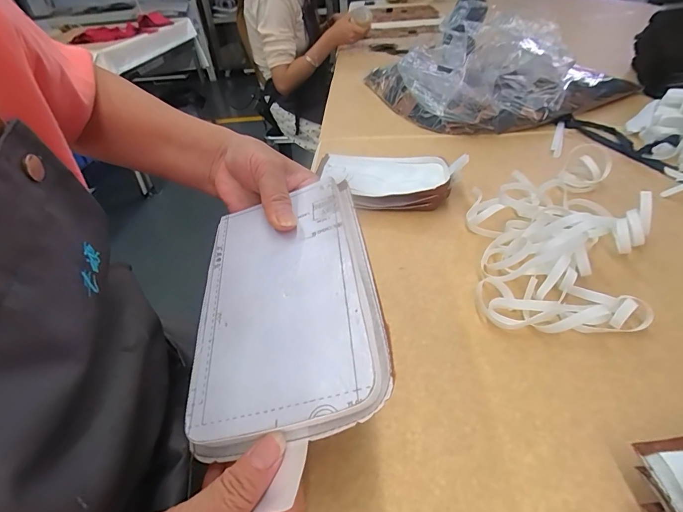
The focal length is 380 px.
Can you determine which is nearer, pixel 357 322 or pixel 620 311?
pixel 357 322

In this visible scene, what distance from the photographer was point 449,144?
658 mm

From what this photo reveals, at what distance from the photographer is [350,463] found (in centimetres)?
25.8

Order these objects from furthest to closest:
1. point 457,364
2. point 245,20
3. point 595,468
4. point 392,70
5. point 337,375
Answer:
point 245,20, point 392,70, point 457,364, point 595,468, point 337,375

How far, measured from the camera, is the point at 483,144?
0.654 metres

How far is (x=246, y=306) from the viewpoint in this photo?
0.259 meters

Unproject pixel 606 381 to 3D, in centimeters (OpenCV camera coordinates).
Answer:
(20.6, 9.7, 29.5)

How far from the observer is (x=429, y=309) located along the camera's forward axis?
364 mm

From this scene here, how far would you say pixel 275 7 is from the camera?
118.2cm

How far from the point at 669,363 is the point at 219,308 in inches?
13.83

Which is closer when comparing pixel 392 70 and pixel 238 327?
pixel 238 327

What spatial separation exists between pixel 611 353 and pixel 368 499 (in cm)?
23.0

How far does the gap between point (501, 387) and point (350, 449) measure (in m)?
0.126

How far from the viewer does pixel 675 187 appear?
1.541 ft

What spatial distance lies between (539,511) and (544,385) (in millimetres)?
93

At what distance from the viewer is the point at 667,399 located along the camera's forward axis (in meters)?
0.281

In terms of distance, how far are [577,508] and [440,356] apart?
0.128m

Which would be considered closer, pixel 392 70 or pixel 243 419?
pixel 243 419

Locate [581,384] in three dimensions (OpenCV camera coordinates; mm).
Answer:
(187, 100, 295)

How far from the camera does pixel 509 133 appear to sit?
666mm

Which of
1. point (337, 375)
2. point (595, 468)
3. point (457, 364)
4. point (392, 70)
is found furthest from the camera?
point (392, 70)

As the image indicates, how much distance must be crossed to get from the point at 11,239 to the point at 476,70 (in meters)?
0.844

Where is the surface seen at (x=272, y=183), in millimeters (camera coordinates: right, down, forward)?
(-53, -56, 292)
